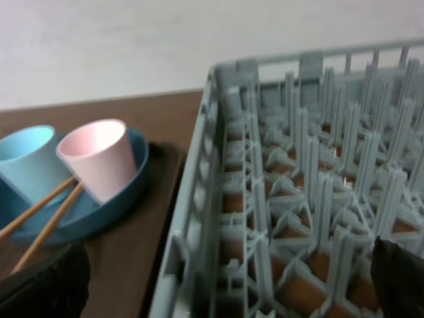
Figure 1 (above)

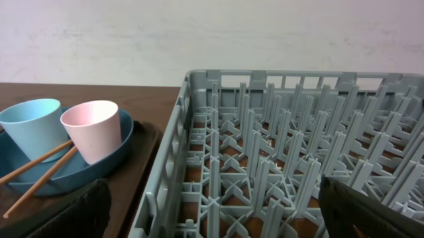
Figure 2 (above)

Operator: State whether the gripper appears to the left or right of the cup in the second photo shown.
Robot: Right.
